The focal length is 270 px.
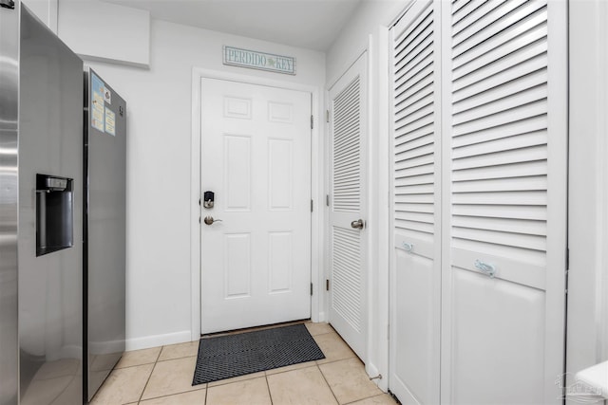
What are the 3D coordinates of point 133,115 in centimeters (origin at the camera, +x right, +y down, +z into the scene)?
(-122, -62, 191)

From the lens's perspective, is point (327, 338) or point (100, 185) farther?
point (327, 338)

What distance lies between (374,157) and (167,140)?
151 centimetres

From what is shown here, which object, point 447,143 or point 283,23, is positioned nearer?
point 447,143

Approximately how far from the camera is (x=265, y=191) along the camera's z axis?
2.23 m

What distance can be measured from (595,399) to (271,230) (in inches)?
74.5

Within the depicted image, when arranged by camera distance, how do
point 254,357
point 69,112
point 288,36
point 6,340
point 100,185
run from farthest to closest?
point 288,36, point 254,357, point 100,185, point 69,112, point 6,340

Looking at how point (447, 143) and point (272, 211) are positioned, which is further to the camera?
point (272, 211)

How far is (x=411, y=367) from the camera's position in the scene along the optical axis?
1302mm

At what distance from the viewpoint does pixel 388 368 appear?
1484mm

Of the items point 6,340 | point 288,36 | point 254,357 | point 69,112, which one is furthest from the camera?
point 288,36

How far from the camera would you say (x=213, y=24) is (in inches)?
79.3

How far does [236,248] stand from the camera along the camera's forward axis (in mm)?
2158

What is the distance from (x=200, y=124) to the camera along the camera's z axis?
81.2 inches

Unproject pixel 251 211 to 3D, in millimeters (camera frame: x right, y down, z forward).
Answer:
(-433, 78, 2193)

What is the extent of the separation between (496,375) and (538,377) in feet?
0.47

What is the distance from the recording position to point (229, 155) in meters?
2.14

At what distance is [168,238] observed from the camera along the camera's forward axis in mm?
2000

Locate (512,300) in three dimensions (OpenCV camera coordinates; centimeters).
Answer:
(66, 31, 85)

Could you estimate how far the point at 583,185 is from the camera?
66 centimetres

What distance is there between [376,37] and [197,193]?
5.27 ft

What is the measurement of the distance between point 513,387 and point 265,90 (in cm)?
227

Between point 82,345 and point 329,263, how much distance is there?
1635mm
